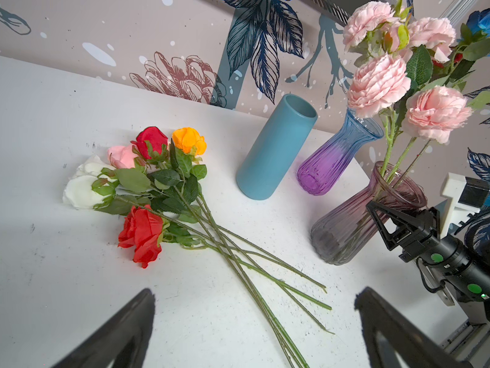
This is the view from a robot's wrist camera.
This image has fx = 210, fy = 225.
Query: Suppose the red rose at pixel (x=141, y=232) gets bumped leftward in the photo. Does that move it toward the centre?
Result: no
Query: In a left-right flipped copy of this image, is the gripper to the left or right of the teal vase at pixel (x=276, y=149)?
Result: right
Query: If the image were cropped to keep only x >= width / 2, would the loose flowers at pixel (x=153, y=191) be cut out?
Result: yes
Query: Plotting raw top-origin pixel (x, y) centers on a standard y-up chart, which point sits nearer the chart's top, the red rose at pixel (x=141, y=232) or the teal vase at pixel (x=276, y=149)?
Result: the red rose
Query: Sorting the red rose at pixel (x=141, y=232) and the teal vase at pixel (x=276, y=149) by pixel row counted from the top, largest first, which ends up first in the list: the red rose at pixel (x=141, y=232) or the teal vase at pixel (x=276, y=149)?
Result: the red rose
